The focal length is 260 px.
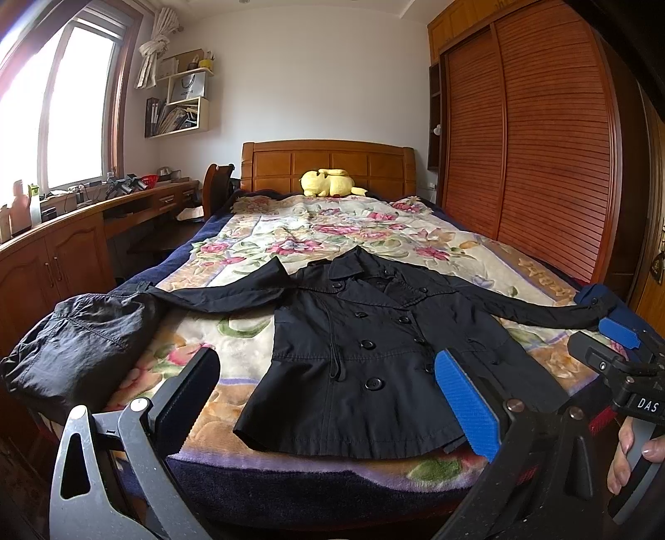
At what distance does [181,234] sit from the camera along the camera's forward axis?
1304 mm

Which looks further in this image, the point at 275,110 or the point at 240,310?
the point at 275,110

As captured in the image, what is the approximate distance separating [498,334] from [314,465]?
391 mm

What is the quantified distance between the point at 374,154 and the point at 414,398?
1.957 m

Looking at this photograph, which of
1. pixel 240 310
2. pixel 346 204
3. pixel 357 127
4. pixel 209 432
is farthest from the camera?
pixel 357 127

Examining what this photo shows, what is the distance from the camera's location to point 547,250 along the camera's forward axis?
0.766 meters

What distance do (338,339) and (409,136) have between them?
6.719 ft

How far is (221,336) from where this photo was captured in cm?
43.5

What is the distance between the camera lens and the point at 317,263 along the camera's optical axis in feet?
2.348

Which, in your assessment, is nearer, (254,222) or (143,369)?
(143,369)

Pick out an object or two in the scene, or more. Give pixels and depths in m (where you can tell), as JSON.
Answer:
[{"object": "dark bundled garment", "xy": [79, 337]}, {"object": "black coat", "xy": [353, 374], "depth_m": 0.345}]

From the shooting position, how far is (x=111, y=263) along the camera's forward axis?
98.4 cm

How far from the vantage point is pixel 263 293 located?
20.28 inches

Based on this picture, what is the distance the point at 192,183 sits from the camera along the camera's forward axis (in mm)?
1770

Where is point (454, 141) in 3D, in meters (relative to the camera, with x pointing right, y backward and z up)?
(0.874, -1.421, 0.948)

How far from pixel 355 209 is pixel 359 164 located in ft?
1.864

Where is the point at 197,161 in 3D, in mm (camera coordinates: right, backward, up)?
(-1092, -1815, 1001)

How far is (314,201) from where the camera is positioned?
161.0cm
